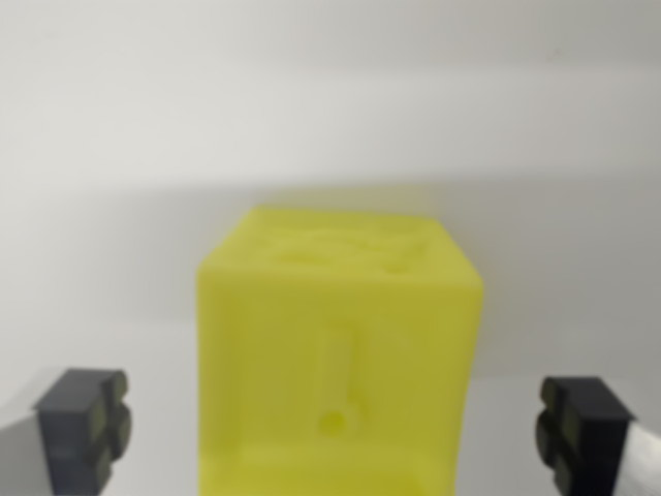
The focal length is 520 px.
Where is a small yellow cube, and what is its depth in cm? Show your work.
Pixel: (338, 317)
Opposite edges: (199, 351), (472, 351)
Apparent span = 472 − 199 = 273 px
Physical span ≈ 5.6 cm
Distance = focal length × physical span / apparent span = 520 × 5.6 / 273 = 10.7 cm
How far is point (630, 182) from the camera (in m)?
0.14
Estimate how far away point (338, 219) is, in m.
0.14
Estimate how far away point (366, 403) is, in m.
0.11
